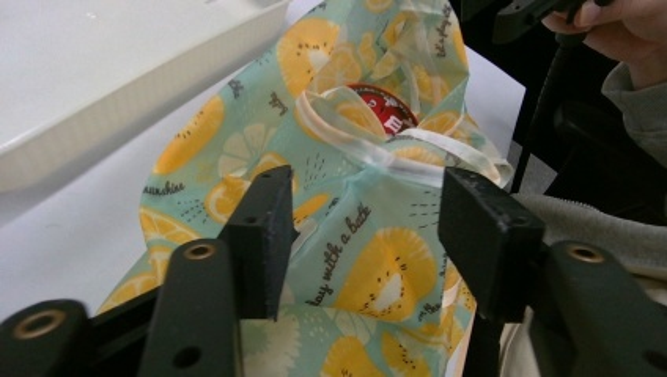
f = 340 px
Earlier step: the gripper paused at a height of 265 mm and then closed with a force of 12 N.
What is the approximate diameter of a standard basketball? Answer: About 24 centimetres
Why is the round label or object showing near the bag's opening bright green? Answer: It is not green; the round item near the opening is red.
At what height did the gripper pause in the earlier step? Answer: 265 mm
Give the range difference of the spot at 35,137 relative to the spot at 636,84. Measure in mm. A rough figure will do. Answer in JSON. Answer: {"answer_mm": -141}
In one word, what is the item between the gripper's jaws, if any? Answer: Bag
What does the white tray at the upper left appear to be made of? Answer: Plastic, by appearance
